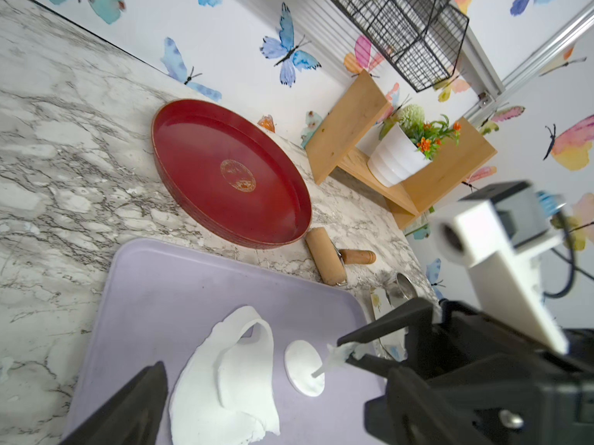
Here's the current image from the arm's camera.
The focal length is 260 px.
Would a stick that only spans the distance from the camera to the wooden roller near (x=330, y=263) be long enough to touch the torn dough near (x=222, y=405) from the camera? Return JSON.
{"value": "yes"}

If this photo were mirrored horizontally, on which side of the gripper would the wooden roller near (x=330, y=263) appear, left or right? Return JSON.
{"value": "left"}

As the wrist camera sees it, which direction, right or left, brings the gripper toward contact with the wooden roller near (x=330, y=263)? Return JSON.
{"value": "right"}

